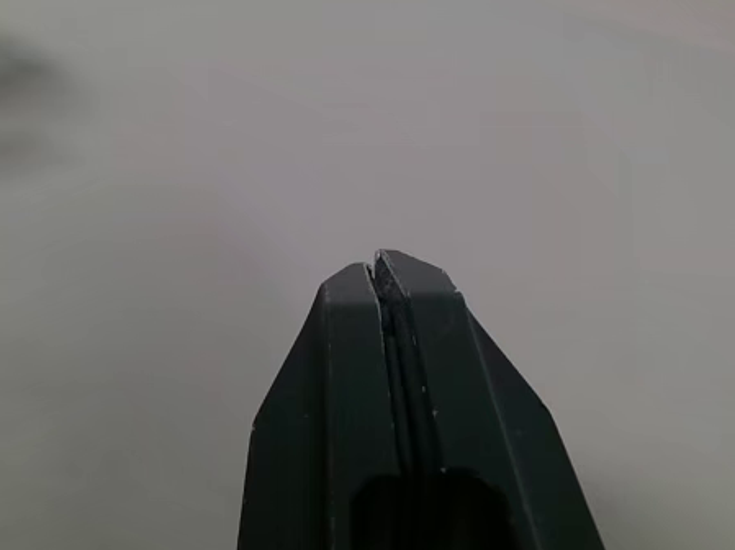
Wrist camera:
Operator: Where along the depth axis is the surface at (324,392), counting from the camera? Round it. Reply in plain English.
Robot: The camera is separated from the surface at (324,392) by 7 cm.
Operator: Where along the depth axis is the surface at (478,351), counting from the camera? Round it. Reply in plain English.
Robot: The camera is separated from the surface at (478,351) by 7 cm.
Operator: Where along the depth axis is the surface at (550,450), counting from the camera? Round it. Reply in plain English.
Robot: The camera is separated from the surface at (550,450) by 6 cm.
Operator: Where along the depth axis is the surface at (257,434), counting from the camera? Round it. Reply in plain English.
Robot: The camera is separated from the surface at (257,434) by 6 cm.
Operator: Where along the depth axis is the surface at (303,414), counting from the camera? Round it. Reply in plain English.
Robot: The camera is separated from the surface at (303,414) by 7 cm.
